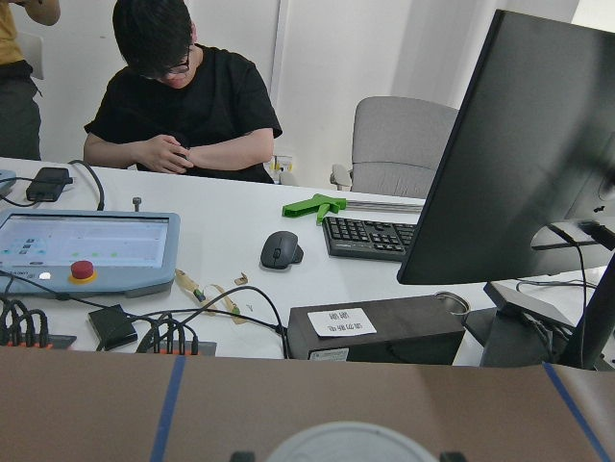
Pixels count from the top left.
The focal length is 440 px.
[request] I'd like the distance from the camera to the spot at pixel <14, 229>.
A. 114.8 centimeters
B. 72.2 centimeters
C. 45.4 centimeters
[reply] B. 72.2 centimeters
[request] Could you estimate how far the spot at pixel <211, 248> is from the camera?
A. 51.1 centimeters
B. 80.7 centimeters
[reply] B. 80.7 centimeters
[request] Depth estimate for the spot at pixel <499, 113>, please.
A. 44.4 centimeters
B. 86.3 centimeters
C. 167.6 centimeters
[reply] A. 44.4 centimeters
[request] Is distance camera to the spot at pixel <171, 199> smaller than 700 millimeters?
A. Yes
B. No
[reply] B. No
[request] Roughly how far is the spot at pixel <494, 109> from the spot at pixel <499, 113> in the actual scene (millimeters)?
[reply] 8 millimeters.
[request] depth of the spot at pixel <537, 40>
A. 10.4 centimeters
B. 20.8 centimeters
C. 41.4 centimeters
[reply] C. 41.4 centimeters
